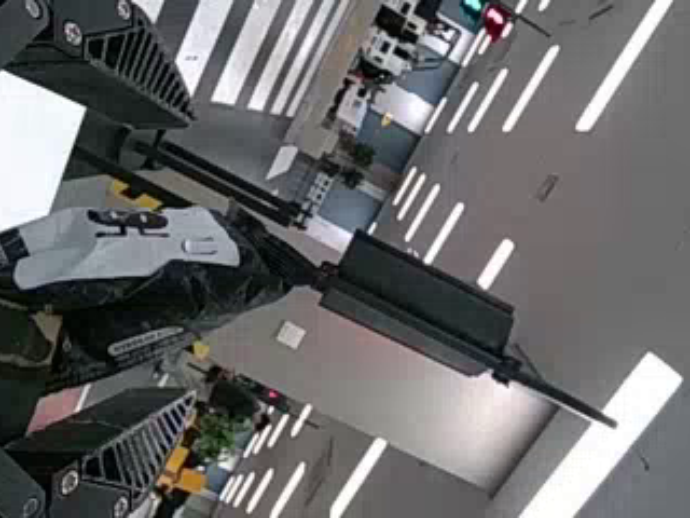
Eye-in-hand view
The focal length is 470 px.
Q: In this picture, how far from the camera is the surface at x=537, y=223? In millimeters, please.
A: Depth: 3978 mm.
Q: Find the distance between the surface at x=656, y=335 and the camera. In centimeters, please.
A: The camera is 215.2 cm from the surface at x=656, y=335.
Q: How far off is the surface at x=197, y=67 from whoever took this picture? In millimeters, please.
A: I'd say 2549 mm.
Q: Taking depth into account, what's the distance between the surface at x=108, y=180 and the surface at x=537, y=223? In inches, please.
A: approx 129.2 in
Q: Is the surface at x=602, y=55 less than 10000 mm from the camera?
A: yes
